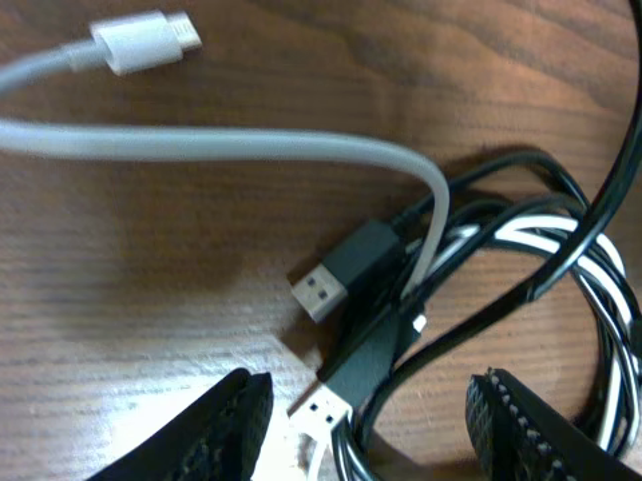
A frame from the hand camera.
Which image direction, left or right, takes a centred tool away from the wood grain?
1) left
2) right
2)
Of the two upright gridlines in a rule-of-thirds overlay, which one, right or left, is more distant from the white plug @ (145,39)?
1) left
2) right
2)
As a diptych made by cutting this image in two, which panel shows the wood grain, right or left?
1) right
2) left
2)
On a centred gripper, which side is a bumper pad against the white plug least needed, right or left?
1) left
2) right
2)
